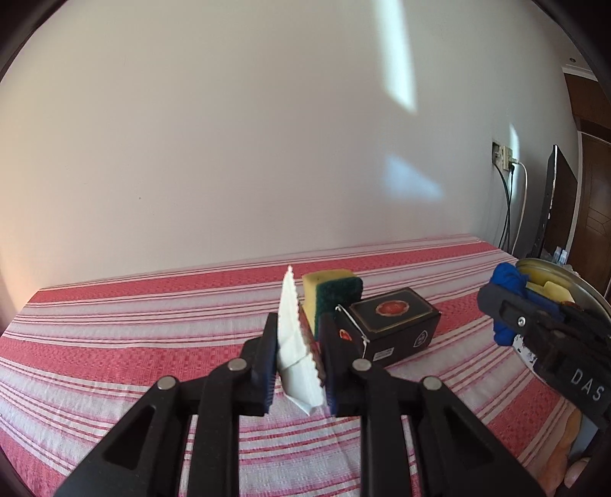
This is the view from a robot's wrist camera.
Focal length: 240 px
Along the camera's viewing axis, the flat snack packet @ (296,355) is 3 in out.
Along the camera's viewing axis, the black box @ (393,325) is 7 in out.
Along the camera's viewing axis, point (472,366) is 7 in out.
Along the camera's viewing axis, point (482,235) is 23 in out.
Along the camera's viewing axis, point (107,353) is 7 in out.
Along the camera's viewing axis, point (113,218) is 12 in out.
